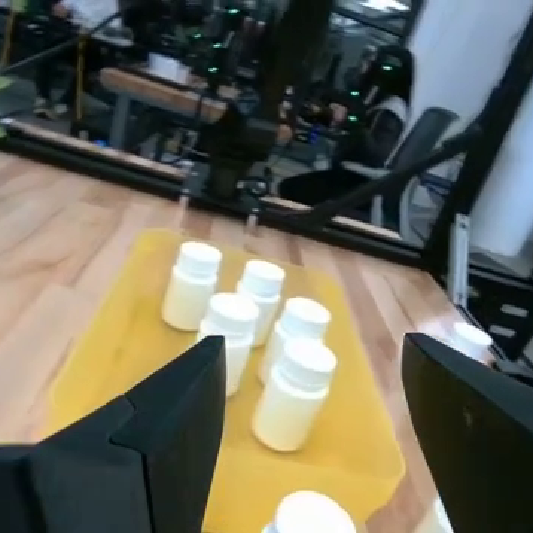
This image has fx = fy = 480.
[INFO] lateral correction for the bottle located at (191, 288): left
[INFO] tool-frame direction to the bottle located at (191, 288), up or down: down
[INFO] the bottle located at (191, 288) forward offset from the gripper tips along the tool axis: 28.0 centimetres
